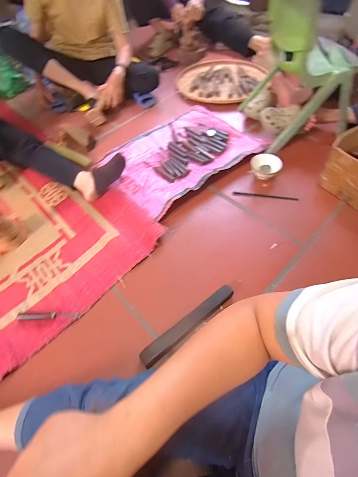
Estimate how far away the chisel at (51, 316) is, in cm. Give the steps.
Endpoints: (16, 317), (79, 315)
Real span ~ 18.6 cm
Span in the image = sqrt((79 - 16)**2 + (317 - 315)**2) = 63 px
Focal length ~ 250 px
Depth = focal length * real span / span in the image = 250 * 18.6 / 63 = 73.8 cm
